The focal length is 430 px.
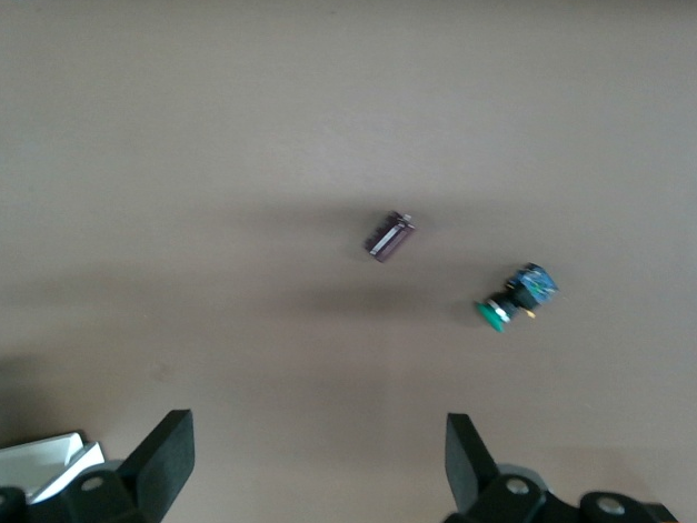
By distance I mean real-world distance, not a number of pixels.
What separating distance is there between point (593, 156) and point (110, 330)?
0.576 meters

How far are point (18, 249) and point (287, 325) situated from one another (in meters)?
0.327

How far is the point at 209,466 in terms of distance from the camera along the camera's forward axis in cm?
54.3

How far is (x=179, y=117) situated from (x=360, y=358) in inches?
13.12

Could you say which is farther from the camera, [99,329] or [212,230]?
[99,329]

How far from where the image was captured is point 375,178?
1.507 ft

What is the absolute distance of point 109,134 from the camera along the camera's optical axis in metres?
0.467

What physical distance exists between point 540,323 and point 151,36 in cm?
51.9

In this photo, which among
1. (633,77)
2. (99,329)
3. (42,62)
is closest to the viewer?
(633,77)

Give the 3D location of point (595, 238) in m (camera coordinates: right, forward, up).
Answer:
(0.266, 0.458, 0.025)

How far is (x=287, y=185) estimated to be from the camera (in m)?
0.467

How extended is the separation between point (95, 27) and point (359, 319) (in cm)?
41.7

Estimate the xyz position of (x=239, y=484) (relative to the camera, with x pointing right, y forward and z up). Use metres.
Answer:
(-0.139, 0.546, -0.286)

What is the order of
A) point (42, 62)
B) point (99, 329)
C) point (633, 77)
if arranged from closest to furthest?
point (633, 77), point (42, 62), point (99, 329)

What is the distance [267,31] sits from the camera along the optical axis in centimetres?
43.7

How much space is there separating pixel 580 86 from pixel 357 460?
1.604 feet

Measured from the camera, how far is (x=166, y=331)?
510 mm

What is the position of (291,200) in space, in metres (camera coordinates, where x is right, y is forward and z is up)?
(-0.061, 0.470, 0.067)

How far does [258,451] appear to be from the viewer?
0.535 meters

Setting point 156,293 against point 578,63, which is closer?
point 578,63

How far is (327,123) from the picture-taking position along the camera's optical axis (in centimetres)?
45.1

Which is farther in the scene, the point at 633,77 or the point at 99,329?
the point at 99,329

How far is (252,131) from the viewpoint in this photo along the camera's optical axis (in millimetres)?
457
